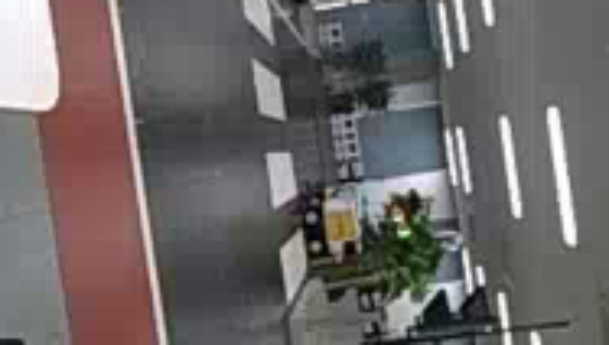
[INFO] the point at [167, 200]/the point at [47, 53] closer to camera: the point at [47, 53]
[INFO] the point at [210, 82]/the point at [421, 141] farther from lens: the point at [421, 141]
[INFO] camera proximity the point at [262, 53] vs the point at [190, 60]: the point at [190, 60]
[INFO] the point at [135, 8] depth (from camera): 3.5 m
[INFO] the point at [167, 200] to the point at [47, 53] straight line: 3.0 m
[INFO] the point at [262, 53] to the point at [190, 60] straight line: 3.1 m
